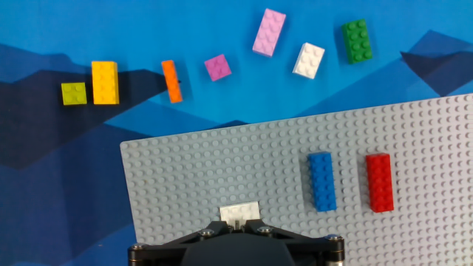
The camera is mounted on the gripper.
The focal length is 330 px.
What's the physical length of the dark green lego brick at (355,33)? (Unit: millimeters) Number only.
32
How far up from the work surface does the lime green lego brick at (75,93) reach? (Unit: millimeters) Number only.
15
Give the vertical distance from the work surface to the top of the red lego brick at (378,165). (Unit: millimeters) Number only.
16
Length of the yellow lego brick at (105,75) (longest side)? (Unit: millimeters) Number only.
33
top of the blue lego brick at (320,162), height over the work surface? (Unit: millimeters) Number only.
17
